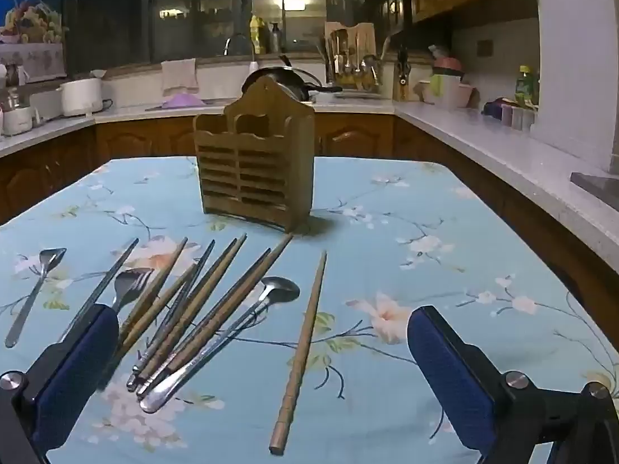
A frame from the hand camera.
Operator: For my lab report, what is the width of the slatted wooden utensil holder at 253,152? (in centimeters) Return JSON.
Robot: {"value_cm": 15.6}
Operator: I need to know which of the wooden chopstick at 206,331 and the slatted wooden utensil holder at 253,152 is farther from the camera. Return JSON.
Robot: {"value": "slatted wooden utensil holder"}
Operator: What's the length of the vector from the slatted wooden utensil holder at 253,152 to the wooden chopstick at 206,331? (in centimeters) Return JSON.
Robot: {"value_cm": 22.6}
